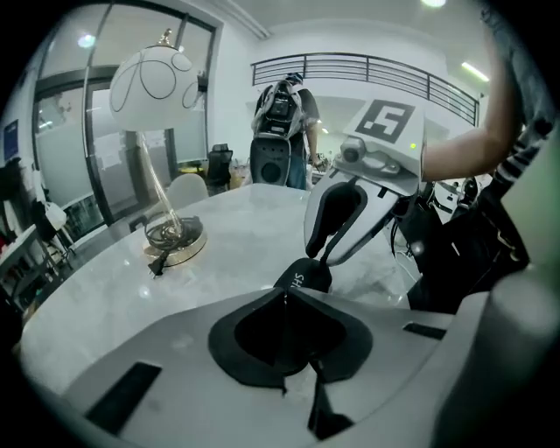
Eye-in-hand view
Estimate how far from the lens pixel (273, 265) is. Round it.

23 cm

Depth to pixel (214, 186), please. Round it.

222 cm

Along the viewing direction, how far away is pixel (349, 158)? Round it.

13 cm

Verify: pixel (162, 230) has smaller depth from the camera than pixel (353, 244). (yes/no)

no

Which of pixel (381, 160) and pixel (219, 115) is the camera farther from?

pixel (219, 115)

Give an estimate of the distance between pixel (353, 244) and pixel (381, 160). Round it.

9 cm

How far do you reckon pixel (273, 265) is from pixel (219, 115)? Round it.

357 cm

